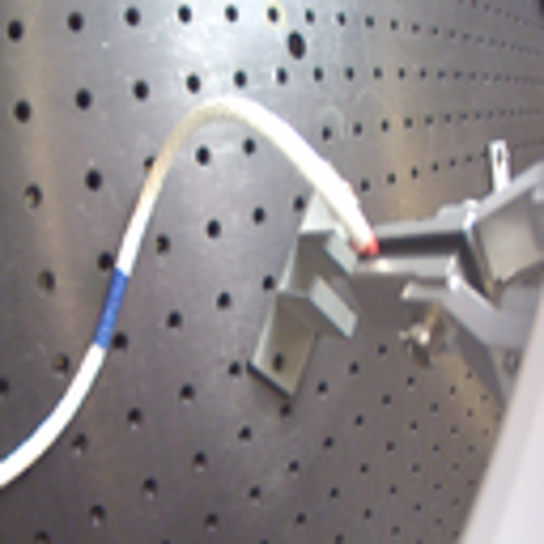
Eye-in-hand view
between the fixture at (303, 320) and the spot at (363, 520) which is further from camera
Answer: The spot at (363, 520).
Which has more distance from the camera: the spot at (274, 227) or the spot at (19, 367)?
Answer: The spot at (274, 227).
What's the depth to the spot at (176, 74)?
Answer: 17.1 cm.
When you look at this photo, can you tell me which of the two, the spot at (329, 388) or the spot at (129, 65), is positioned farther away from the camera that took it?
Answer: The spot at (329, 388).
